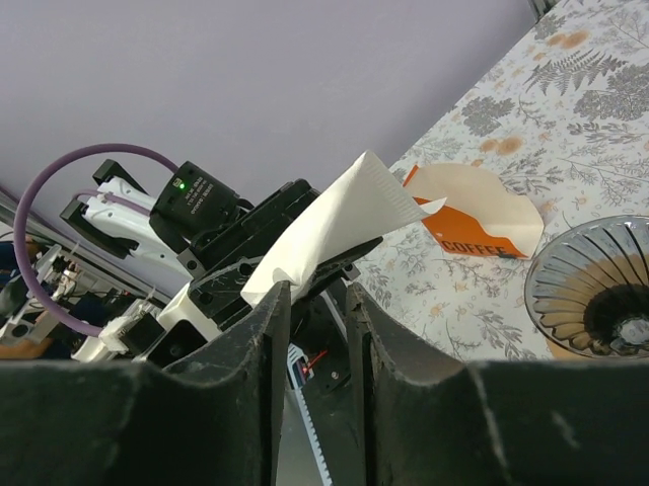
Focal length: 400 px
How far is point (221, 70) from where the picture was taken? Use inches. The camera is 28.3 inches from point (221, 70).
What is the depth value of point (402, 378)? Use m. Estimated at 0.062 metres.
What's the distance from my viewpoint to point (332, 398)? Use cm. About 57.8 centimetres.
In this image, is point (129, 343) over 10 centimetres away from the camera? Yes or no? yes
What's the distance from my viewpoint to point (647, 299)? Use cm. It's about 29.6 centimetres away.
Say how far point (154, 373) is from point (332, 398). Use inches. About 22.8 inches.
